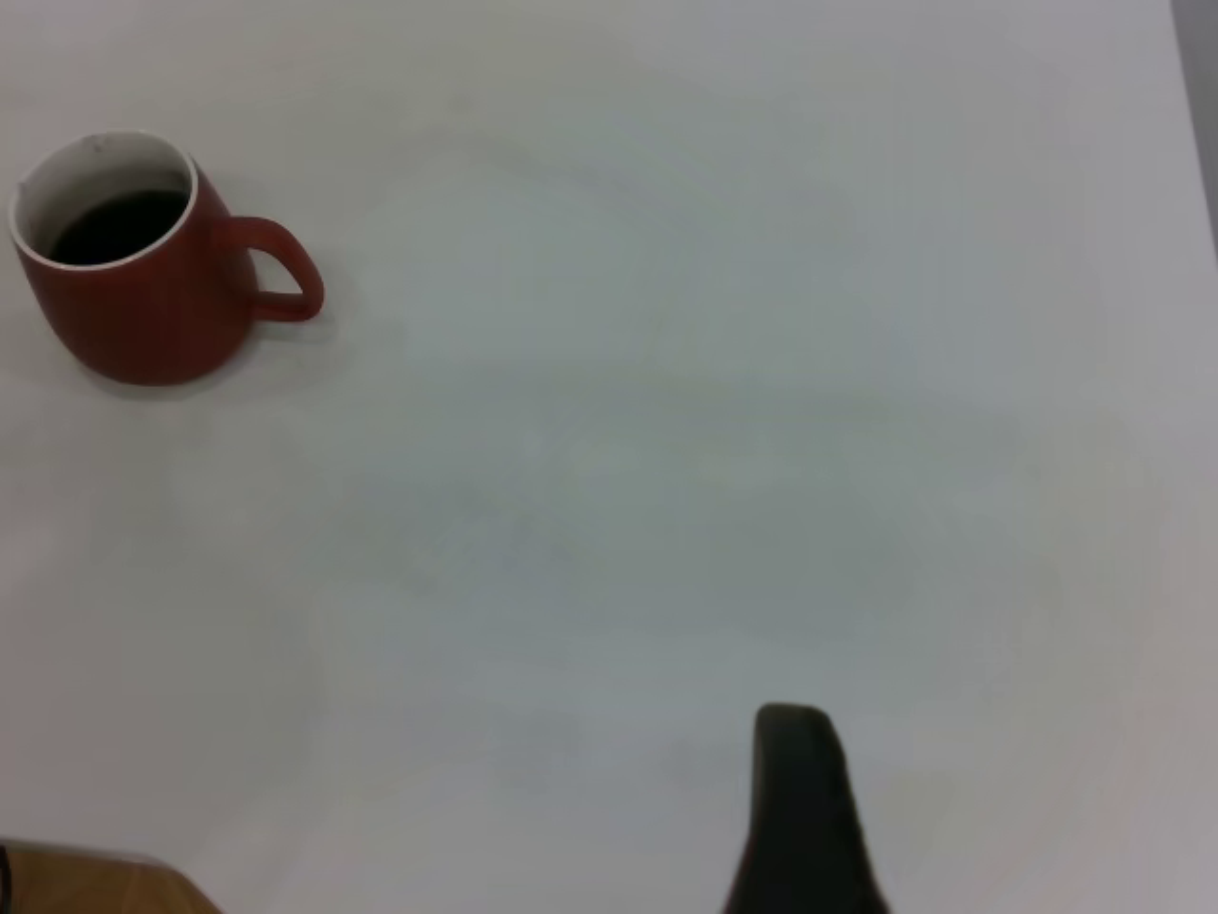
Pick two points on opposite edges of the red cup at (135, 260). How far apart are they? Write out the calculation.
True size ≈ 9.2 cm
Edge pixels: (42, 312), (228, 210)
Size in pixels = √((228 - 42)² + (312 - 210)²) = 212 px
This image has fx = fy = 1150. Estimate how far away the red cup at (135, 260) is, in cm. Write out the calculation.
Depth = focal length × true size / size in pixels = 1150 × 9.2 / 212 = 49.9 cm
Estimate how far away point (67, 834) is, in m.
0.460
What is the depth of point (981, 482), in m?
0.545
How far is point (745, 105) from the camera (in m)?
0.656
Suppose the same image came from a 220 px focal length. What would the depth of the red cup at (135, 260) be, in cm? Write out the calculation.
Depth = focal length × true size / size in pixels = 220 × 9.2 / 212 = 9.5 cm
